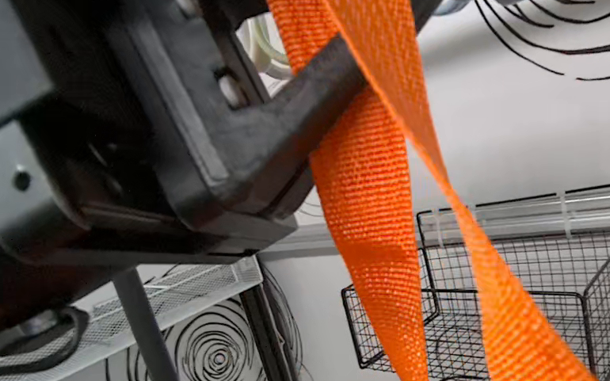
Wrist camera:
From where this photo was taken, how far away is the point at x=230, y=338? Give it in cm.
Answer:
96.7 centimetres.
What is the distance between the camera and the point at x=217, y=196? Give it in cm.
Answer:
12.6 centimetres.
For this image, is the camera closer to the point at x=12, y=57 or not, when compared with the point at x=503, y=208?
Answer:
Yes.
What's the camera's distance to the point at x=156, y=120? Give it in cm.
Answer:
13.2 centimetres.
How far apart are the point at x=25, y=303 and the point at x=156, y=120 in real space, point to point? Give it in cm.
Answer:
5.7 centimetres.
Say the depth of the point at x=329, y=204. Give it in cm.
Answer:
14.9 centimetres.
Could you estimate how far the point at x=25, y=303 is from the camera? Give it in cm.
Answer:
14.9 centimetres.
